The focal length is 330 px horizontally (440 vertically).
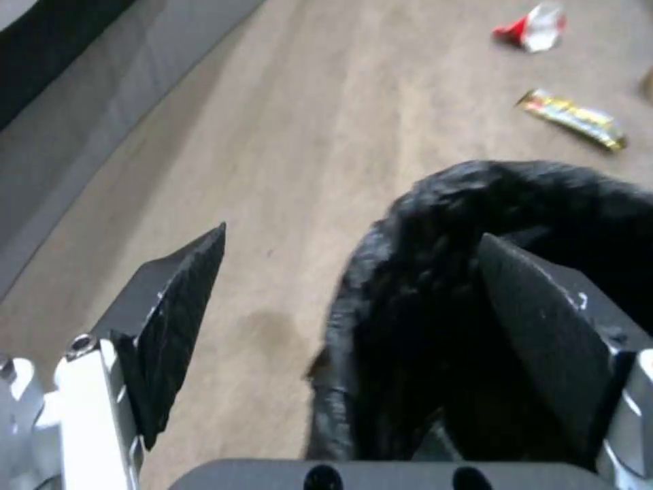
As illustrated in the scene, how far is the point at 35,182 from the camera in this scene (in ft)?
1.752

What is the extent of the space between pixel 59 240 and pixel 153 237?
0.162 meters

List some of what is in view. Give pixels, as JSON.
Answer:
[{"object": "bin wall", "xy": [381, 320]}]

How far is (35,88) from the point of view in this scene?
0.439m

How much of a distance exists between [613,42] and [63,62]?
1175mm

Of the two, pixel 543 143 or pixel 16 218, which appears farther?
pixel 543 143

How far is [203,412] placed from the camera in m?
0.419

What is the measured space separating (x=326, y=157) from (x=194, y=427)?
0.416 m

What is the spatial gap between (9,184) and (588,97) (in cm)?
109.0

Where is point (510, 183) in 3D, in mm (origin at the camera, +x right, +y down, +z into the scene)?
(114, -29, 206)

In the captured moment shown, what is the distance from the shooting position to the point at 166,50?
0.740 m

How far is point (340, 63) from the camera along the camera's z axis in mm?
826

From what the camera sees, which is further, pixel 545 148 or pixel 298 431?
pixel 545 148

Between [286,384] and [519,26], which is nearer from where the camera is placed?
[286,384]

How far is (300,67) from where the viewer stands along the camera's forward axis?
82.1 centimetres

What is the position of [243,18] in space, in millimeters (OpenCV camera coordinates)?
(-246, -492, 958)

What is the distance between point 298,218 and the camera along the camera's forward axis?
574 millimetres

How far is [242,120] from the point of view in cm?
72.2
